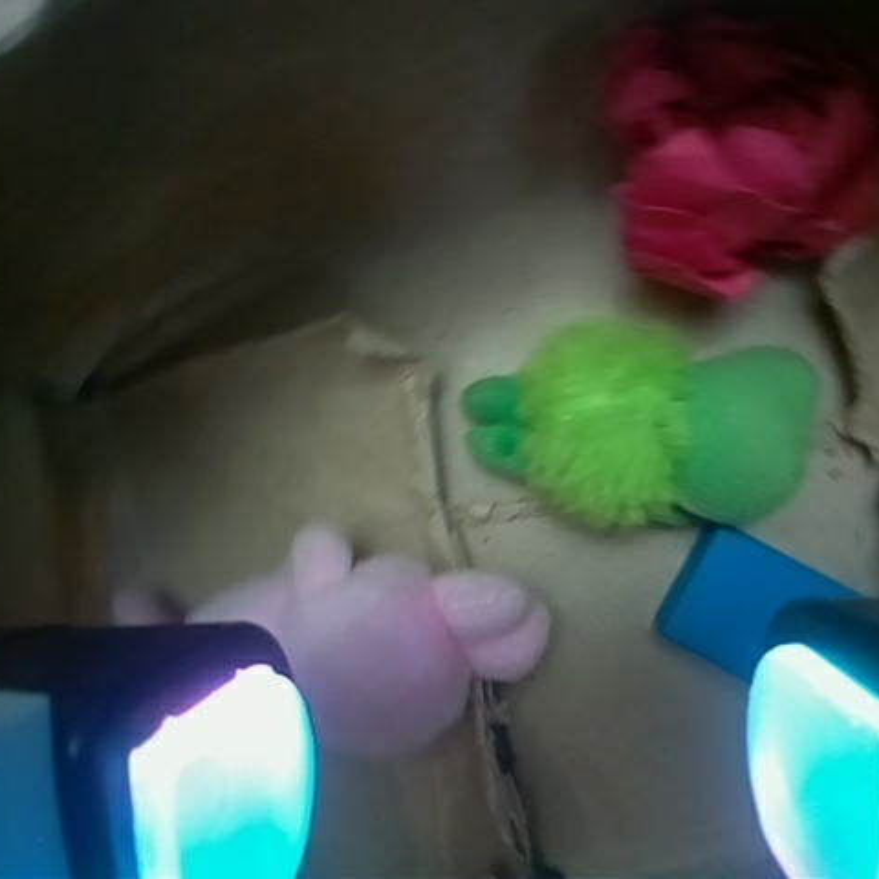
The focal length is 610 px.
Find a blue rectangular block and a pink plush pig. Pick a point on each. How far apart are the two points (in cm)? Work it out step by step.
Blue rectangular block: at (737, 581), depth ≈ 12.4 cm
Pink plush pig: at (387, 640), depth ≈ 11.1 cm
Offset across the image ≈ 7.1 cm
Depth offset = 12.4 - 11.1 = 1.3 cm
Total distance = √(offset across the image² + depth offset²) = √(7.1² + 1.3²) = 7.2 cm
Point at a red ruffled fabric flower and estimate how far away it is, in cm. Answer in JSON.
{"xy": [757, 129], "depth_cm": 9.4}
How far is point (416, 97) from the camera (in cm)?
11.4
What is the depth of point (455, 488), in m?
0.144
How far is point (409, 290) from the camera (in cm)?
14.6
